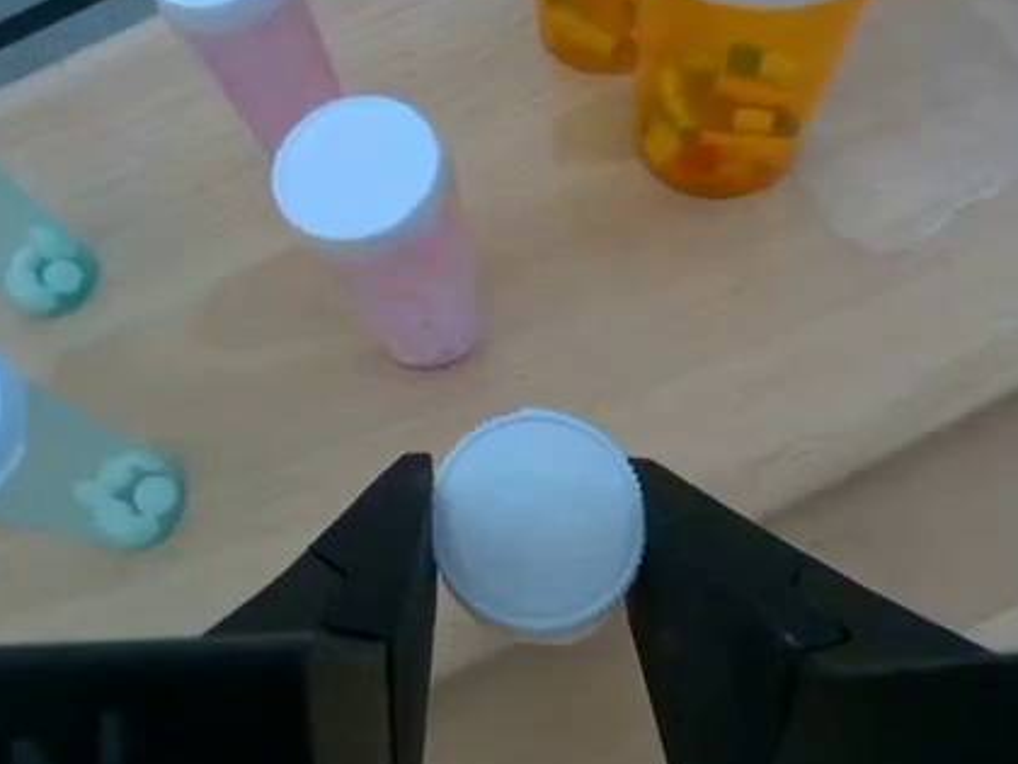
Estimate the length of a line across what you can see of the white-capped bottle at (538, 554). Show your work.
Actual size ≈ 2.8 cm
Opposite edges: (538, 408), (538, 641)
Apparent size = 641 - 408 = 233 px
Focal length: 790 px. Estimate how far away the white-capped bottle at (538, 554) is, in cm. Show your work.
Depth = focal length · actual size / apparent size = 790 · 2.8 / 233 = 9.5 cm
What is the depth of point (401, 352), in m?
0.167
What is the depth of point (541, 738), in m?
0.187
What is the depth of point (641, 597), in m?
0.095
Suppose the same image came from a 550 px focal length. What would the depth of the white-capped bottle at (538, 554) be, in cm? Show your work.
Depth = focal length · actual size / apparent size = 550 · 2.8 / 233 = 6.6 cm
